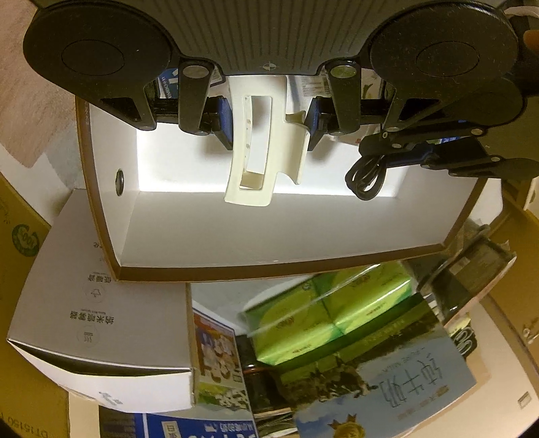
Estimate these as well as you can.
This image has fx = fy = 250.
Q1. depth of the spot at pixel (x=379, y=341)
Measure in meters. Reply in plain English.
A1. The range from the camera to the spot at pixel (x=379, y=341) is 0.323 m.

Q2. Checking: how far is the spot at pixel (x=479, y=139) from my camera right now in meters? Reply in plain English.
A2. The spot at pixel (x=479, y=139) appears at a camera distance of 0.106 m.

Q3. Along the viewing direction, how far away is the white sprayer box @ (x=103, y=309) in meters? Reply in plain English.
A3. The camera is separated from the white sprayer box @ (x=103, y=309) by 0.126 m.

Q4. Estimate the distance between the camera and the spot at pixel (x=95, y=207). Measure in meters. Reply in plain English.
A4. The spot at pixel (x=95, y=207) has a depth from the camera of 0.118 m.

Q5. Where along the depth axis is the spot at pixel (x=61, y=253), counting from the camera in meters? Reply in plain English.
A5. The scene depth at the spot at pixel (x=61, y=253) is 0.144 m.

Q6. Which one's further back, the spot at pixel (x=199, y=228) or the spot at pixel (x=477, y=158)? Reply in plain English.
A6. Depth comparison of the spot at pixel (x=199, y=228) and the spot at pixel (x=477, y=158): the farther is the spot at pixel (x=199, y=228).

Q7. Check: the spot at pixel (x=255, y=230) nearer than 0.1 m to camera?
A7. no

